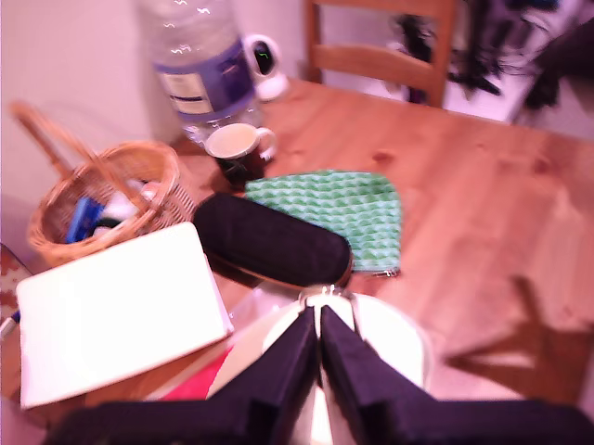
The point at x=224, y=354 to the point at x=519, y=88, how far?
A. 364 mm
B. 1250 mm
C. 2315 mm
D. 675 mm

B

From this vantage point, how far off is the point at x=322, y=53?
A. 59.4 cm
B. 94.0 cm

B

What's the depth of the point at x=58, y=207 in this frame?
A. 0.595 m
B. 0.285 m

A

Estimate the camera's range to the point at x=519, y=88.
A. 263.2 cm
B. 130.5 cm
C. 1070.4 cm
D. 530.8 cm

B

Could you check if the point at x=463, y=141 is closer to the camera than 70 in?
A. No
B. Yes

B

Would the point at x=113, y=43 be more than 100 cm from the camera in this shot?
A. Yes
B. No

B

